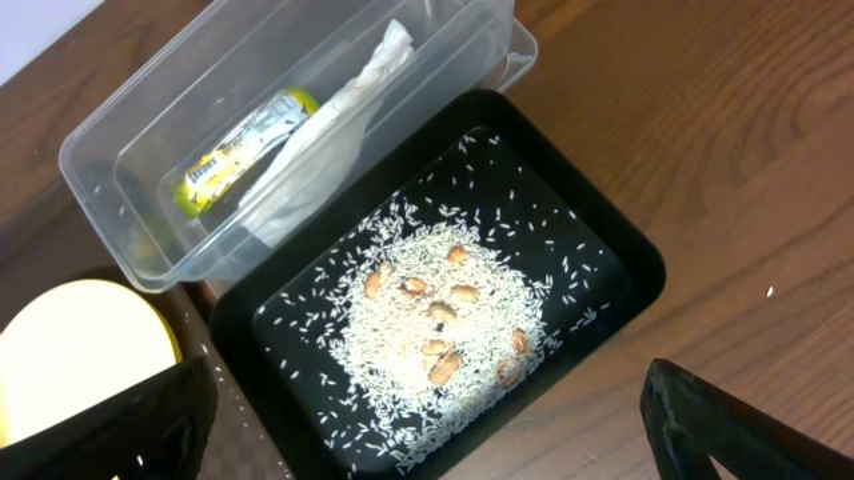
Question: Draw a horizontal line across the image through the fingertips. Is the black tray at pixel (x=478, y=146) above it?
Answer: Yes.

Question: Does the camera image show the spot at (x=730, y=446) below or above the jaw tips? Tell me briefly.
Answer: In the camera image, the spot at (x=730, y=446) is below the jaw tips.

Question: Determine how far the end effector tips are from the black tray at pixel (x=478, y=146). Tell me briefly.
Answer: The fingertips are 268 millimetres from the black tray.

